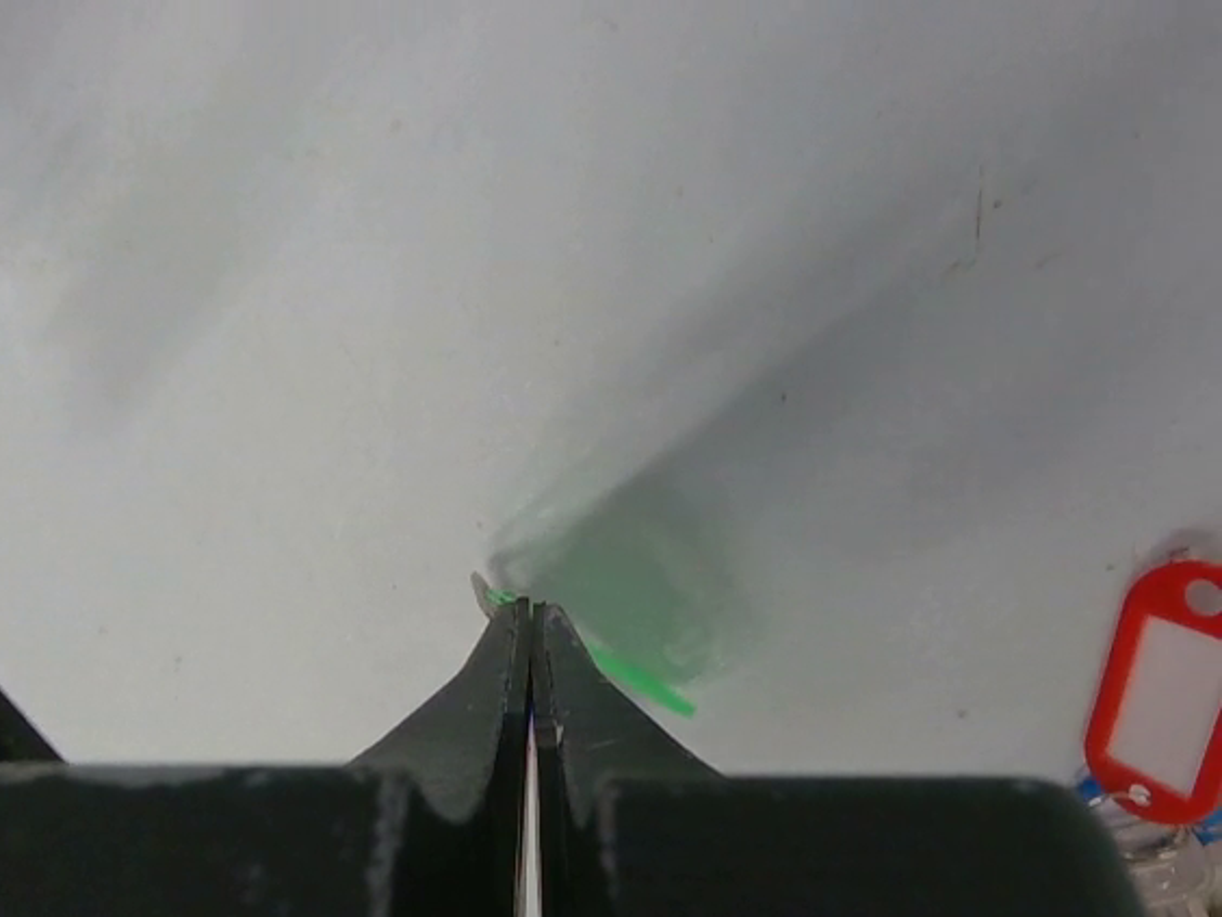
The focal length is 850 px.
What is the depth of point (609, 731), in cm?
8.9
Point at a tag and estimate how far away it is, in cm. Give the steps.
Pixel: (1151, 727)
Endpoints: (1153, 569), (1153, 820)
Size in pixels = 820 - 569 = 251 px
True size ≈ 4.7 cm
Depth = focal length · true size / size in pixels = 850 · 4.7 / 251 = 15.9 cm
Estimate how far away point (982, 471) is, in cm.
15.3
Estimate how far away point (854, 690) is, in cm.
17.1
